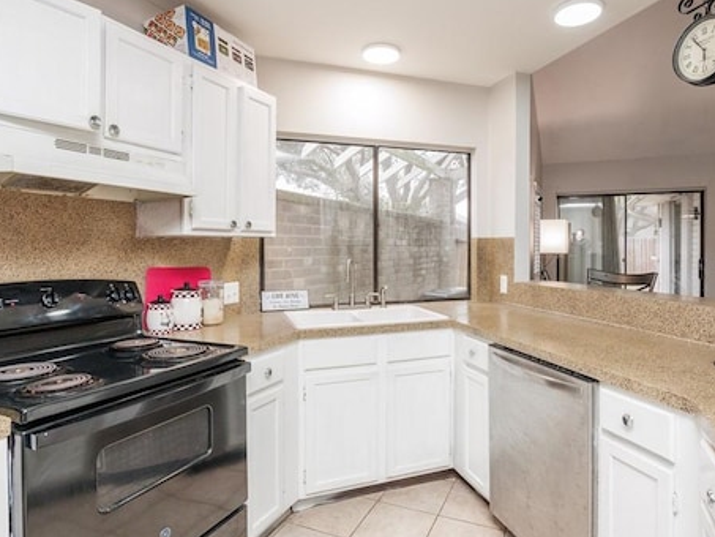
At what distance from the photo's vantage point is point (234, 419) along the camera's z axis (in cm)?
170

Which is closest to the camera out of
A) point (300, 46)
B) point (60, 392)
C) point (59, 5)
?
point (60, 392)

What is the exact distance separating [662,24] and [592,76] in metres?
1.08

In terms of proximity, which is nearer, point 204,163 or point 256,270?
point 204,163

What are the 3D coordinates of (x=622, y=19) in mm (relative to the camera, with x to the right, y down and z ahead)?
(1337, -1250, 2078)

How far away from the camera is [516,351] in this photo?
1.83m

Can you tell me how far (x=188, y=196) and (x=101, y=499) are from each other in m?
1.13

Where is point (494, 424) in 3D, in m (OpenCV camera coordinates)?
(0.62, 0.69, 1.97)

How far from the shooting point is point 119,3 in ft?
6.53

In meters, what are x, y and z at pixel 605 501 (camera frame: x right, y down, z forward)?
(0.81, 0.76, 1.43)

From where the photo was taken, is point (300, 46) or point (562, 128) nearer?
point (300, 46)

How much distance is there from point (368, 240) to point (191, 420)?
175 cm

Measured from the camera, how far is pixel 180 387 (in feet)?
4.86

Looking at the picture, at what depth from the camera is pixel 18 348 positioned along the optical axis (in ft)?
5.31

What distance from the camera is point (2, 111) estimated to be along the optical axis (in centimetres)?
138

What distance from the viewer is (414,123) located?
2.97 m

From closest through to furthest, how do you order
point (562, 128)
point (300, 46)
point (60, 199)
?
point (60, 199) < point (300, 46) < point (562, 128)

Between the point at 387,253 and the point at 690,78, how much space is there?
1928 mm

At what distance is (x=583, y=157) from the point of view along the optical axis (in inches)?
227

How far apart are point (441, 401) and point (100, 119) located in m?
1.97

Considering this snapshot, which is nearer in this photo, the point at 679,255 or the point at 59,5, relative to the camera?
the point at 59,5

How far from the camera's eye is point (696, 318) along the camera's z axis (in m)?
1.71

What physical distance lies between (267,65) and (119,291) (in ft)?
5.09
